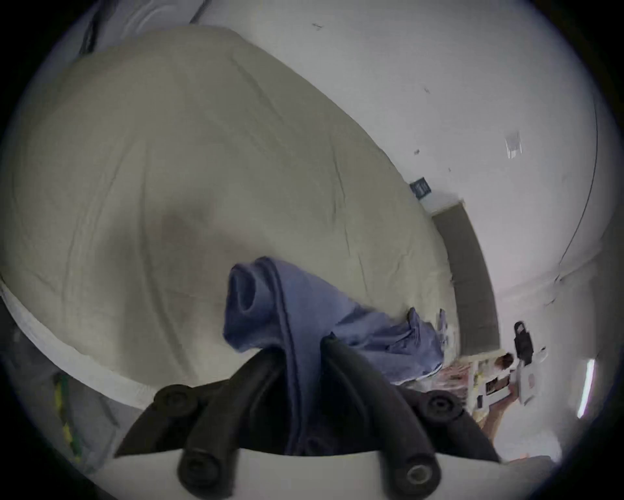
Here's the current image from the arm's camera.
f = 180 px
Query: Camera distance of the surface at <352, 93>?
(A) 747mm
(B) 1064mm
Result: (A) 747mm
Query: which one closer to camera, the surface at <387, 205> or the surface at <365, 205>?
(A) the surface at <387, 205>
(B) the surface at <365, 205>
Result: (B) the surface at <365, 205>
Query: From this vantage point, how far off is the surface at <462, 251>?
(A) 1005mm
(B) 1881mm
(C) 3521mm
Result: (A) 1005mm
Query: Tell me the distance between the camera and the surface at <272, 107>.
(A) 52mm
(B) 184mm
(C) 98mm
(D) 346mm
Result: (D) 346mm
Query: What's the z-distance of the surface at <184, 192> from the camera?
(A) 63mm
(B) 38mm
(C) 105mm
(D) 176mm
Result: (D) 176mm
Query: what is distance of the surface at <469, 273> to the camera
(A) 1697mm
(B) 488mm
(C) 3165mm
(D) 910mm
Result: (D) 910mm
